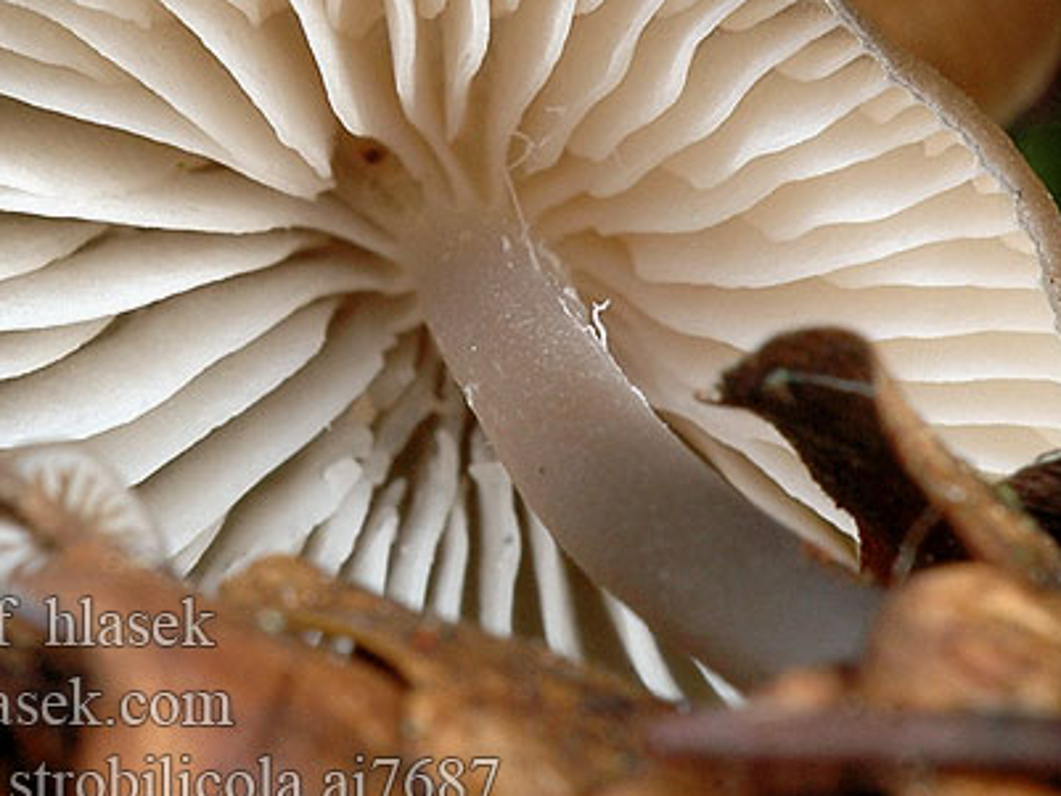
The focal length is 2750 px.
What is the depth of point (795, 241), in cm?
5.8
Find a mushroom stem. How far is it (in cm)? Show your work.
Position in the image: (623, 466)
Endpoints: (411, 239), (803, 662)
Apparent span = √((803 − 411)² + (662 − 239)²) = 577 px
Physical span ≈ 1.1 cm
Distance = focal length × physical span ÷ apparent span = 2750 × 1.1 ÷ 577 = 5.2 cm
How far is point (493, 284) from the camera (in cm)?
5.6
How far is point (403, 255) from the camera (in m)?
0.058
